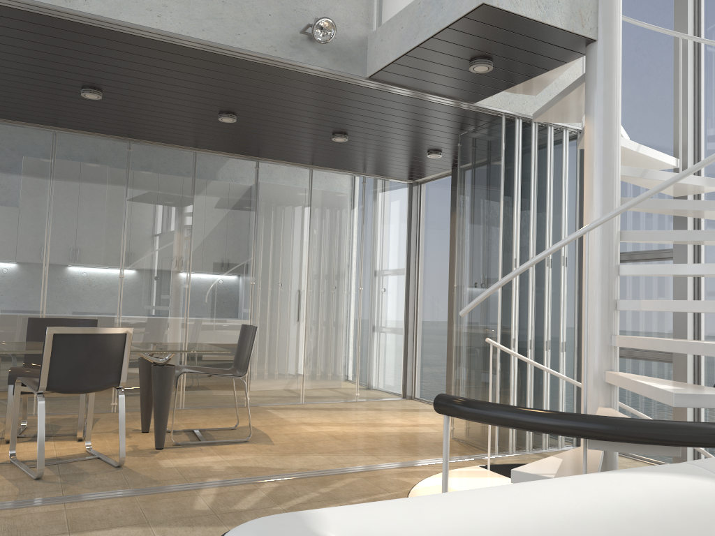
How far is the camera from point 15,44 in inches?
155

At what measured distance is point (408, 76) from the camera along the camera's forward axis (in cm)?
424

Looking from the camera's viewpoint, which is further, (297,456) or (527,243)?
(527,243)

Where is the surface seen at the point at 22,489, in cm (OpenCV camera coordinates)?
(-191, 126, 353)

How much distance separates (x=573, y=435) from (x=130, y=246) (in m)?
4.85

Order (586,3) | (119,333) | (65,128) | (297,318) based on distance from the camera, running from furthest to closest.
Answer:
(297,318) → (65,128) → (119,333) → (586,3)

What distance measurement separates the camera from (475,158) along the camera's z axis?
5.26m

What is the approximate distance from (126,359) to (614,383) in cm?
301

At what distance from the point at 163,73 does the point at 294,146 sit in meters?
2.03

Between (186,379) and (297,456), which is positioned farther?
(186,379)

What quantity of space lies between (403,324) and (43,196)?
165 inches

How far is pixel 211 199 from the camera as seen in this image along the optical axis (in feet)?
21.5

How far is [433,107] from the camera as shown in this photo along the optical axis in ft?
16.0

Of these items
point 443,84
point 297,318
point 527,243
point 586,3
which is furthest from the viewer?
point 297,318

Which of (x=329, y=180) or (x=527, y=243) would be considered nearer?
(x=527, y=243)

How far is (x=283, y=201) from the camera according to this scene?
273 inches

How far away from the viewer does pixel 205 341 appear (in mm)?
6471

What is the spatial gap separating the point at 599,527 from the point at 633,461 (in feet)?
12.8

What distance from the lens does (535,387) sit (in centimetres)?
509

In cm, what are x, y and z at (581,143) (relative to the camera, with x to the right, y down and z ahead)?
(162, -90, 446)

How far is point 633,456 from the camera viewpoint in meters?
4.84

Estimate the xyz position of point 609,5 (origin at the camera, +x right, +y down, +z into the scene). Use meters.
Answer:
(1.46, -1.52, 3.58)

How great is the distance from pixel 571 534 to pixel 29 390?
13.1 feet
